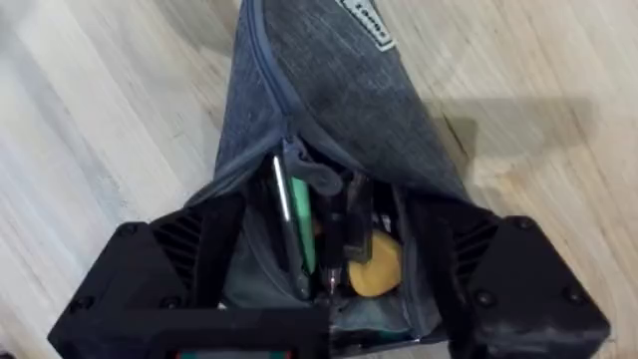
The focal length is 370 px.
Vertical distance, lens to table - 24.4cm
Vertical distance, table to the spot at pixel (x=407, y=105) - 8.0cm
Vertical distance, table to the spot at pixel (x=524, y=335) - 14.6cm
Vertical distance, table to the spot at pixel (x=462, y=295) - 13.7cm
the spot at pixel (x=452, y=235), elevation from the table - 11.2cm
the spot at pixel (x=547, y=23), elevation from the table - 0.0cm
